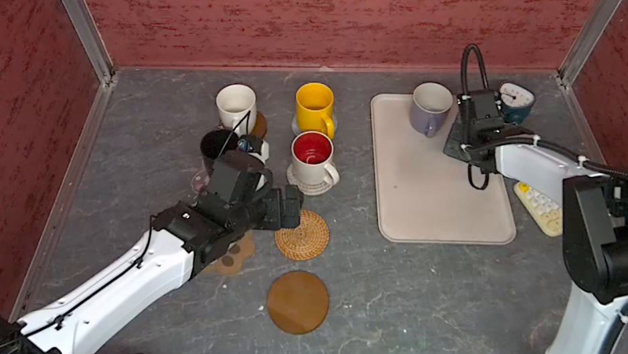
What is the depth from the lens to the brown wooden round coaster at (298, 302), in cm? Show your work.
Real size ≈ 11.5 cm
Edges: (274, 278), (321, 325)
Size in the image = sqrt((321 - 274)^2 + (325 - 278)^2) = 66 px
Focal length ≈ 480 px
Depth = focal length * real size / size in the image = 480 * 11.5 / 66 = 83.6 cm
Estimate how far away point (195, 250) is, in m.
0.573
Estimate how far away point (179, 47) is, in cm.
123.1
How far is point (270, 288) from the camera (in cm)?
88.7
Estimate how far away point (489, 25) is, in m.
1.158
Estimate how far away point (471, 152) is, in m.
0.772
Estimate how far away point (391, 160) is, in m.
1.068
